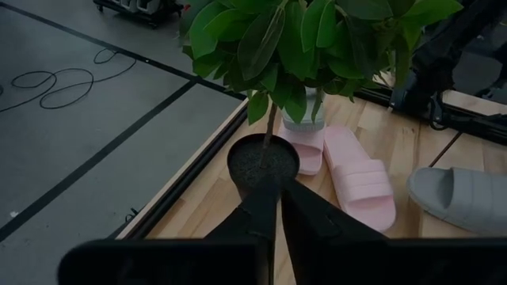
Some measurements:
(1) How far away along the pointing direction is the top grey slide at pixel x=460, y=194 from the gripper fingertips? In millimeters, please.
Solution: 254 millimeters.
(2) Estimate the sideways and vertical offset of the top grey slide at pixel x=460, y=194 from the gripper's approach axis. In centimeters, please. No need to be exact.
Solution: Right by 31 centimeters and down by 15 centimeters.
